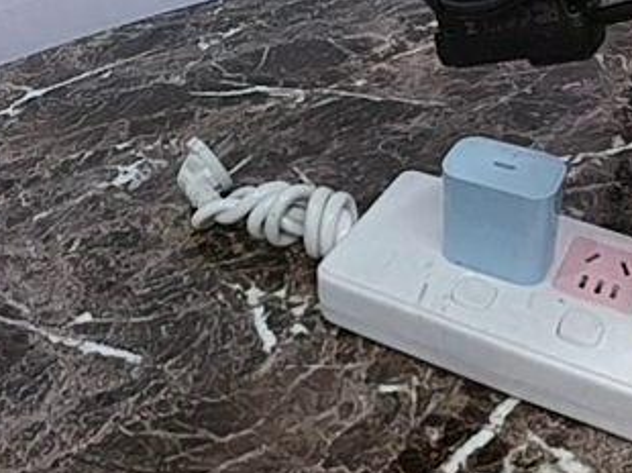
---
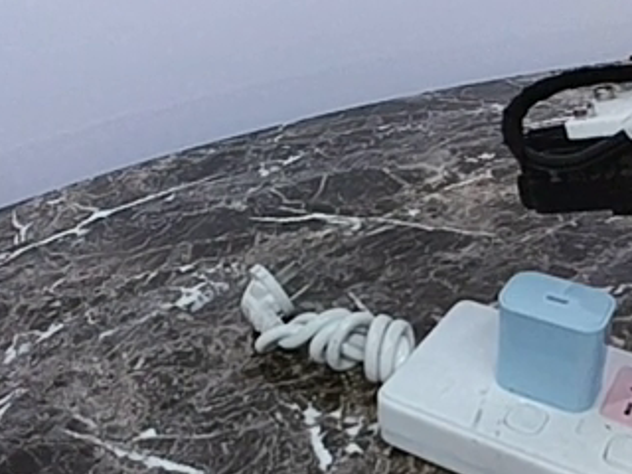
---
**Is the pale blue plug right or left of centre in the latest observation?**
Right.

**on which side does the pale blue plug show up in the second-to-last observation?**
Right.

